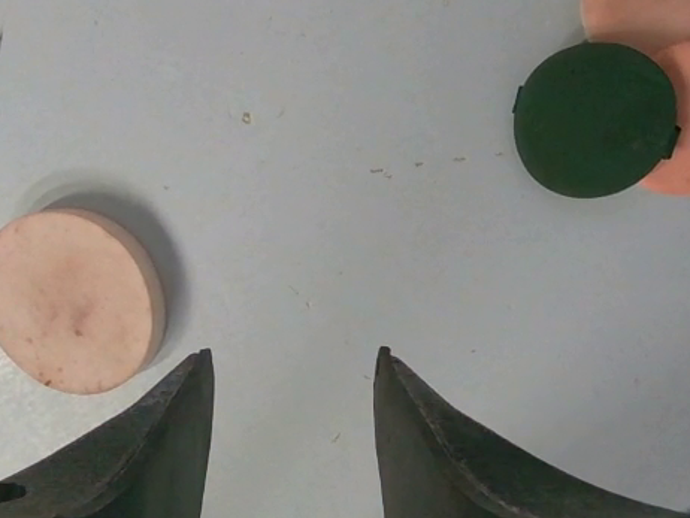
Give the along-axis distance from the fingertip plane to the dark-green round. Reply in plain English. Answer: 100 mm from the fingertips.
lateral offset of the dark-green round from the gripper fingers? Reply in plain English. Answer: About 101 mm right, I think.
